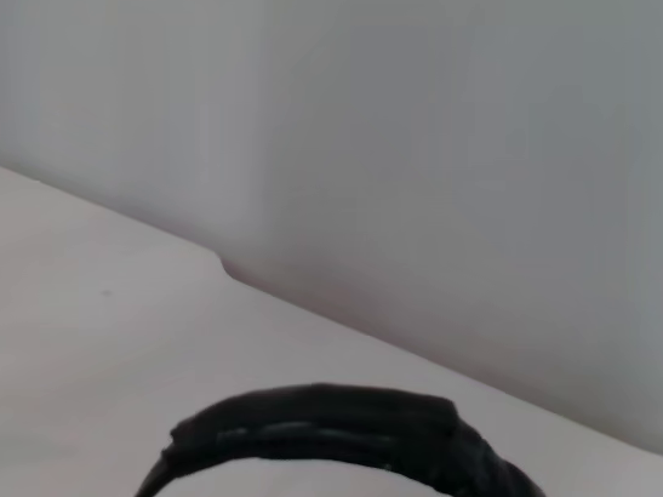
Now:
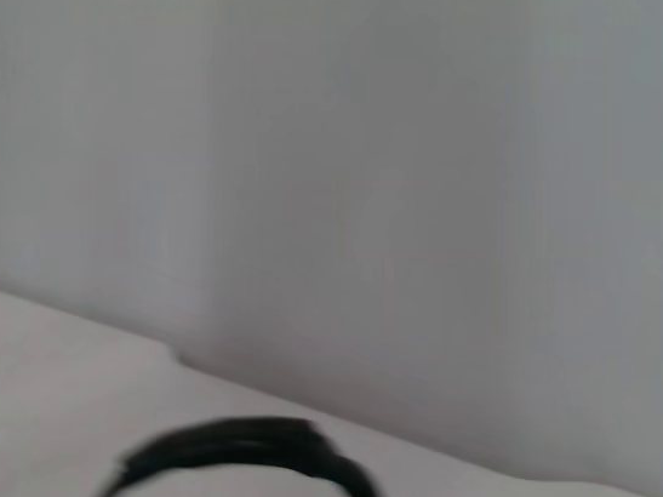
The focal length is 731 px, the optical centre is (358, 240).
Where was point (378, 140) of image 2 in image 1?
[501, 12]
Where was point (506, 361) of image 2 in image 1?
[648, 309]
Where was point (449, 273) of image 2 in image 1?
[582, 193]
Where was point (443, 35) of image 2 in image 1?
out of view
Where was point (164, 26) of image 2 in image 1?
out of view
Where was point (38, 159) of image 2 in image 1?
[75, 29]
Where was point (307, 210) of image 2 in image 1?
[397, 104]
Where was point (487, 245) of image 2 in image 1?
[642, 160]
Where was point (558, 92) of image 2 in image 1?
out of view
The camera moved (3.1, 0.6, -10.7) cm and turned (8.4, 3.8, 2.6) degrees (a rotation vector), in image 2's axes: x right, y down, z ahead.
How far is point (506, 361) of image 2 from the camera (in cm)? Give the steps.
In image 1: (648, 309)
Lens distortion: small
Without the rotation = (648, 309) rotated by (-8.4, -3.8, -2.6) degrees = (604, 404)
Shift in x = 604 - 506 = 98 px
Pixels from centre = 604 - 358 = 246 px
Depth = (focal length * move right - pixels from centre * move ahead) / shift = (731 * 3.1 - 246 * (-10.7)) / 98 = (2266.1 - (-2632.2)) / 98 = 4898.3 / 98 = 50.0 cm
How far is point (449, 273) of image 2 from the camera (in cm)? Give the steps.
In image 1: (582, 193)
Lens distortion: small
Without the rotation = (582, 193) rotated by (-8.4, -3.8, -2.6) degrees = (530, 291)
Shift in x = 530 - 449 = 81 px
Pixels from centre = 530 - 358 = 172 px
Depth = (focal length * move right - pixels from centre * move ahead) / shift = (731 * 3.1 - 172 * (-10.7)) / 81 = (2266.1 - (-1840.4)) / 81 = 4106.5 / 81 = 50.7 cm
